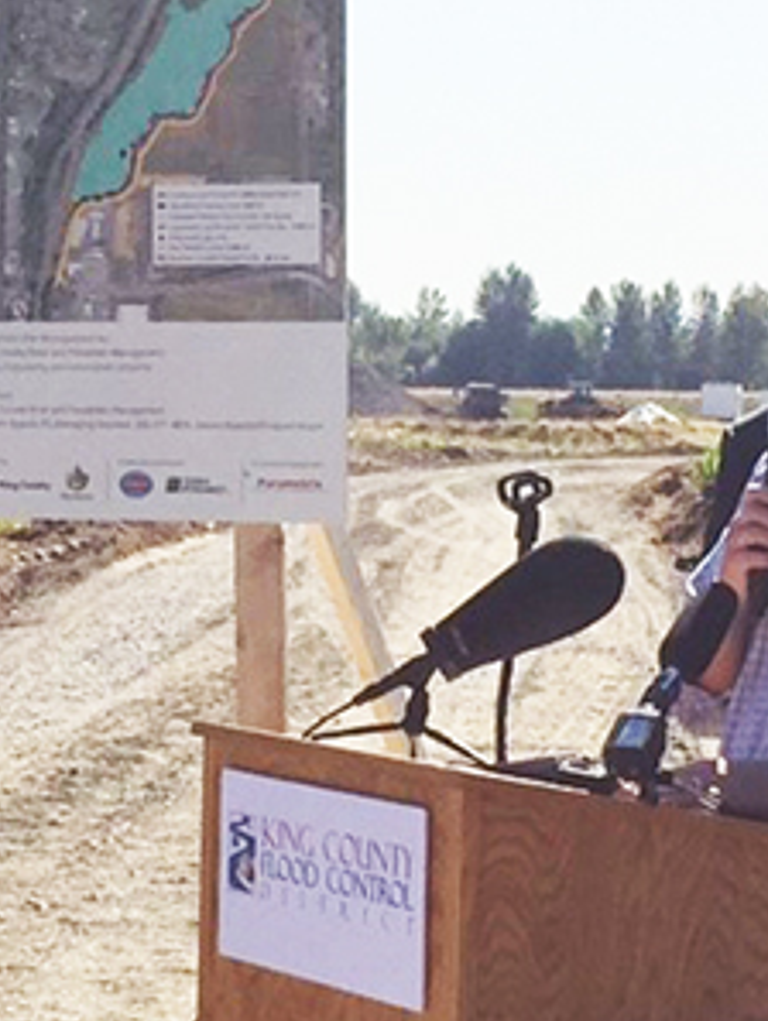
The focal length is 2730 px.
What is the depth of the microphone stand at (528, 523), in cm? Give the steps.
Edge pixels: (511, 472), (507, 759)
Actual size ≈ 35.0 cm
Size in pixels = √((511 - 507)² + (759 - 472)²) = 287 px
Depth = focal length × actual size / size in pixels = 2730 × 35.0 / 287 = 332.9 cm
